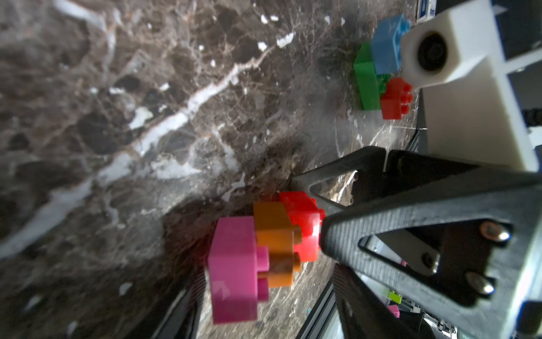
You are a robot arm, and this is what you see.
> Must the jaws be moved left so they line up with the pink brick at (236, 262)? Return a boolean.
True
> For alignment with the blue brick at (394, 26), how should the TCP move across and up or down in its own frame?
Right by 11cm, then up by 11cm.
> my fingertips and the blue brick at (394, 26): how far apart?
~21cm.
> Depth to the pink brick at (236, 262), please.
~8cm.
